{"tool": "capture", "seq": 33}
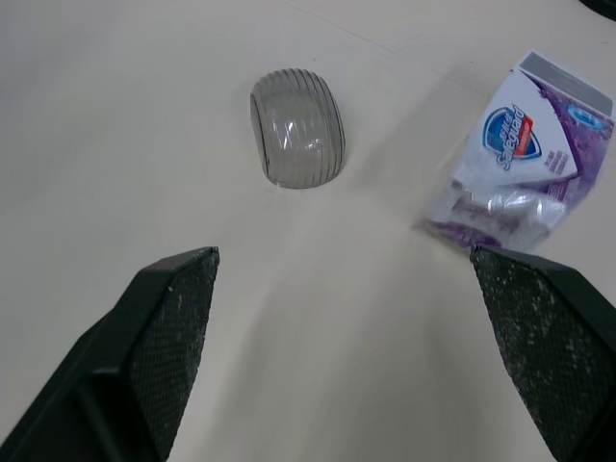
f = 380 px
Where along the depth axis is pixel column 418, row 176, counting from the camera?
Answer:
20.7 cm
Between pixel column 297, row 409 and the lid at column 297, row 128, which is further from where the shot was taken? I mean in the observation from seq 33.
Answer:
The lid at column 297, row 128
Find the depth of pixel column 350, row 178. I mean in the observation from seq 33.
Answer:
20.8 cm
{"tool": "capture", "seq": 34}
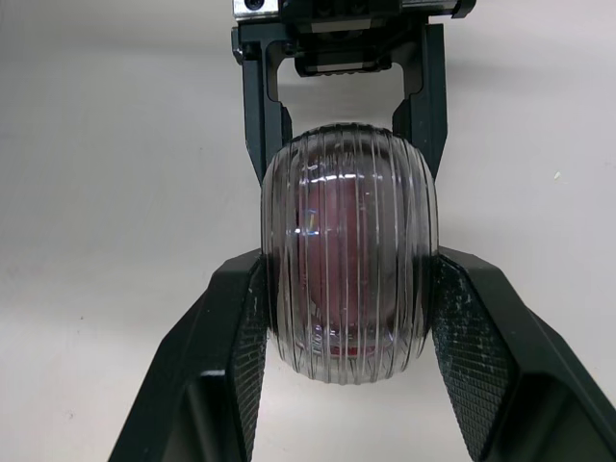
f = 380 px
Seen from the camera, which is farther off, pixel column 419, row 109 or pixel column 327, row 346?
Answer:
Pixel column 419, row 109
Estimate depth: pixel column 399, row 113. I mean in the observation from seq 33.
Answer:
22.8 cm
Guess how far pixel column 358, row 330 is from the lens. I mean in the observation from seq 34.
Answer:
8.4 cm
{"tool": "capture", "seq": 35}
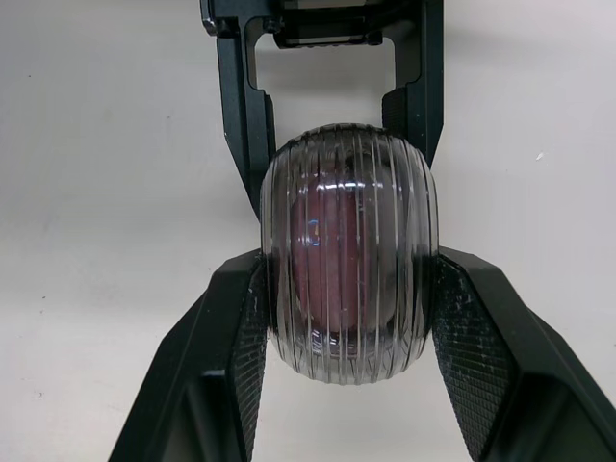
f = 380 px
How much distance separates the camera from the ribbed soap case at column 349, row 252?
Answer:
8.0 cm
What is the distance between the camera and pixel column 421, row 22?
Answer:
10.9 cm
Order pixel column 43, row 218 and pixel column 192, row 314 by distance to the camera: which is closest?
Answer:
Pixel column 192, row 314
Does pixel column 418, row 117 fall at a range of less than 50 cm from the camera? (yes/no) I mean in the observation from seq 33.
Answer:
Yes
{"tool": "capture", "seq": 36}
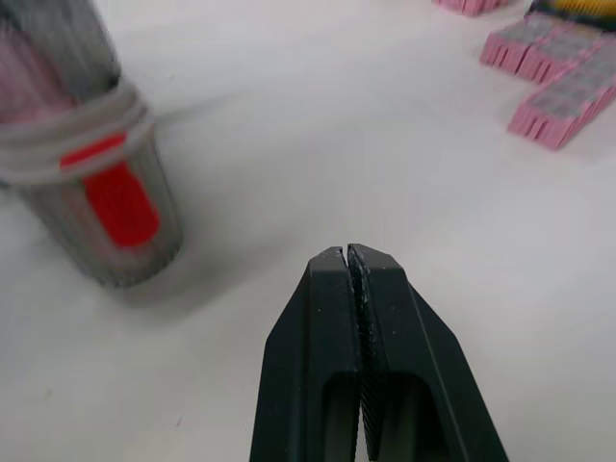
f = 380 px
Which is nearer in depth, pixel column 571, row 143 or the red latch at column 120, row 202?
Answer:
The red latch at column 120, row 202
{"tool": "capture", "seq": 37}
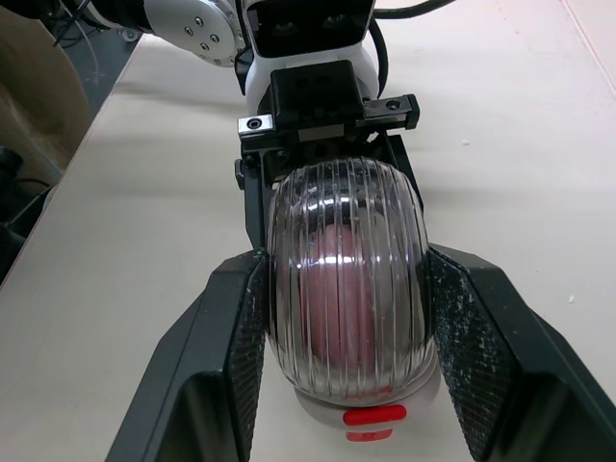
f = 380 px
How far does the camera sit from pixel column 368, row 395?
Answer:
9.1 cm
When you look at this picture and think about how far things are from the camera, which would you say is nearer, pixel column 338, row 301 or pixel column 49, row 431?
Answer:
Pixel column 338, row 301
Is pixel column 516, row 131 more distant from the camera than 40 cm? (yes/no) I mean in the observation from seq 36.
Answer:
No
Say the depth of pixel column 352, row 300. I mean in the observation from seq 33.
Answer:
17.5 cm
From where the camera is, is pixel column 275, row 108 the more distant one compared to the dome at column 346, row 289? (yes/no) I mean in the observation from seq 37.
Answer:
Yes
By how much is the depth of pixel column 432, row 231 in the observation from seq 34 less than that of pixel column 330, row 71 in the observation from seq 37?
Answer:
6.3 cm
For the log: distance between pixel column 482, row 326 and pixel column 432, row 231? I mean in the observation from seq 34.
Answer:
2.9 cm
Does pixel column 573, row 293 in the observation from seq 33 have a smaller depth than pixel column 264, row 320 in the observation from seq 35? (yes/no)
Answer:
Yes
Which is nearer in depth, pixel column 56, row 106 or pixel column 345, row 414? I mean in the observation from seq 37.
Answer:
Pixel column 345, row 414
